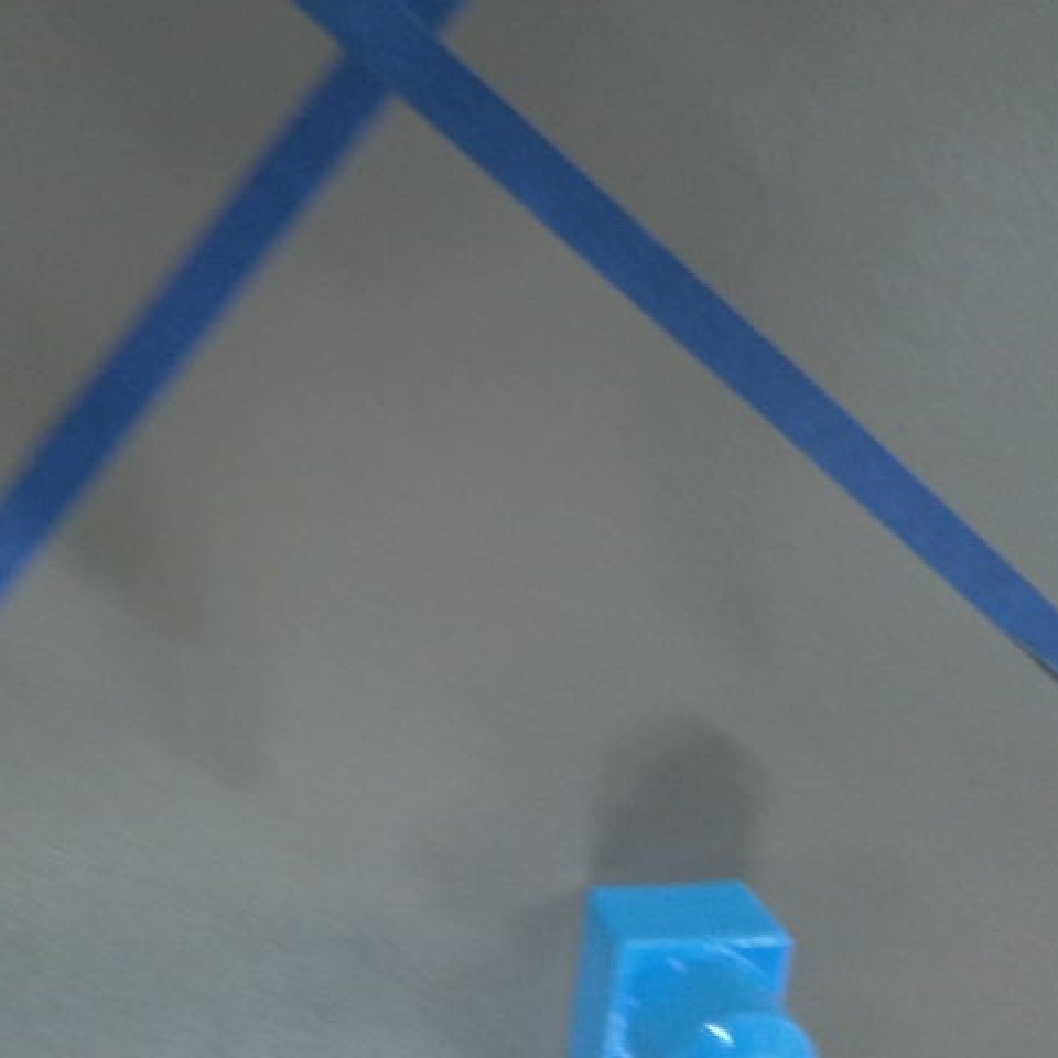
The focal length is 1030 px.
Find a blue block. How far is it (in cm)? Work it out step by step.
Position in the image: (686, 964)
Edge pixels: (580, 969), (787, 969)
Size in pixels = 787 − 580 = 207 px
Real size ≈ 3.5 cm
Distance = focal length × real size ÷ size in pixels = 1030 × 3.5 ÷ 207 = 17.4 cm
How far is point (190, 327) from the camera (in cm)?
15.3
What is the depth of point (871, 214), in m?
0.166
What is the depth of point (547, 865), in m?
0.183
